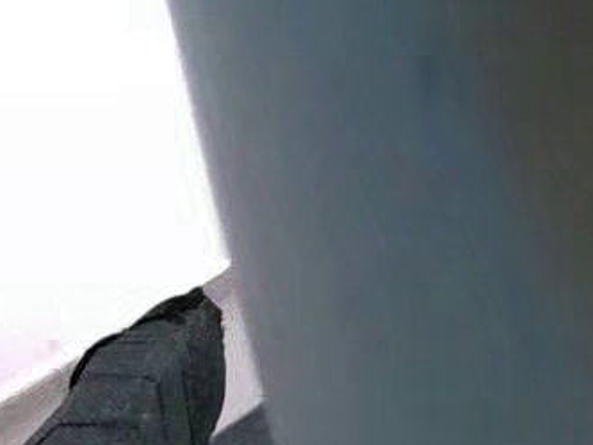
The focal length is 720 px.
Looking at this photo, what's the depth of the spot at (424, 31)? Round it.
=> 4 centimeters
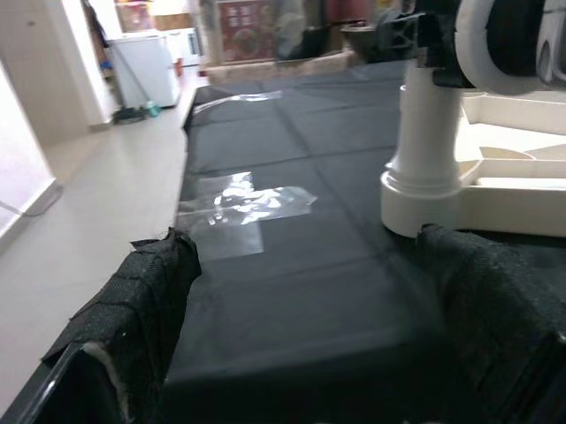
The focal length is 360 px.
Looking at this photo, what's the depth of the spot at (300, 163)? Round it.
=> 40 centimeters
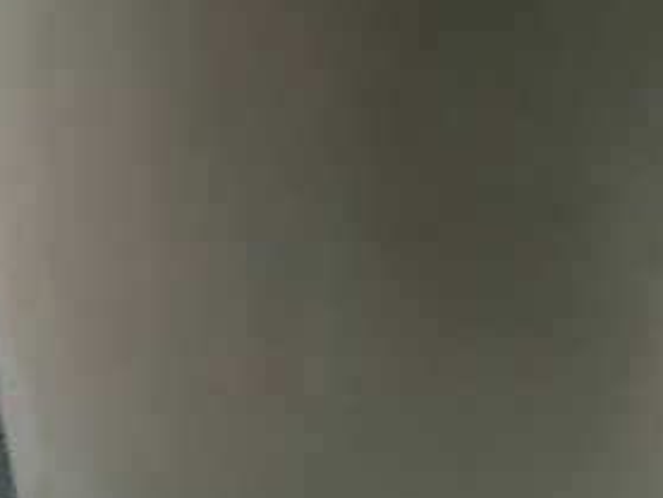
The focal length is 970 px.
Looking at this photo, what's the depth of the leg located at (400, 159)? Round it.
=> 4 centimeters
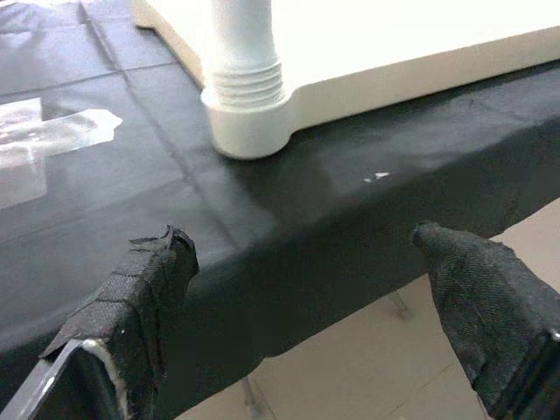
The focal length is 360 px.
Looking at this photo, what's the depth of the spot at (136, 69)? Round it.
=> 31 centimeters
